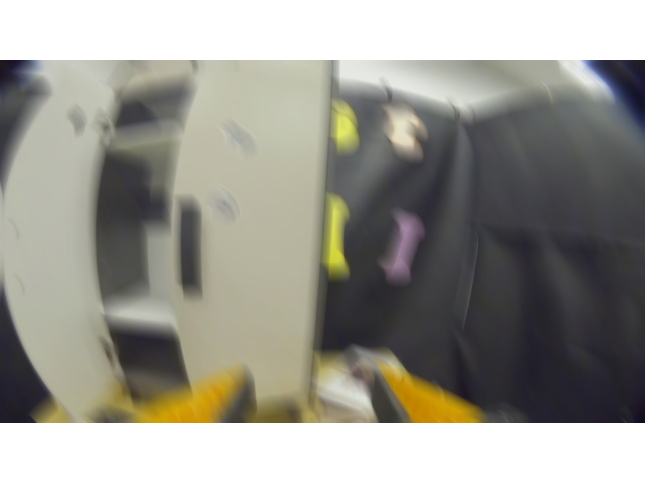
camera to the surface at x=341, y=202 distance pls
Maybe 98.7 centimeters.

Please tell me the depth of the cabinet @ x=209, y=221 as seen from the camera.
It's roughly 38.5 centimeters from the lens.

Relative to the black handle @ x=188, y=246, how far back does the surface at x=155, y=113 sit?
17.9 centimeters farther.

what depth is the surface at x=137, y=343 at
About 52.8 centimeters from the camera.

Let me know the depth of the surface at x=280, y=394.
The depth is 45.6 centimeters.

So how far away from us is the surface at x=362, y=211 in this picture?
Close to 99.7 centimeters.

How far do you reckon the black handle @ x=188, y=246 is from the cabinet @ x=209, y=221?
Best guess: 5.9 centimeters.

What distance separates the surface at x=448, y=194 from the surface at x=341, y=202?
Looks like 51.2 centimeters.

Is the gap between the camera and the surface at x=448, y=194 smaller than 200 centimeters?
Yes.

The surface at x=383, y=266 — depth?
The camera is 103.4 centimeters from the surface at x=383, y=266.

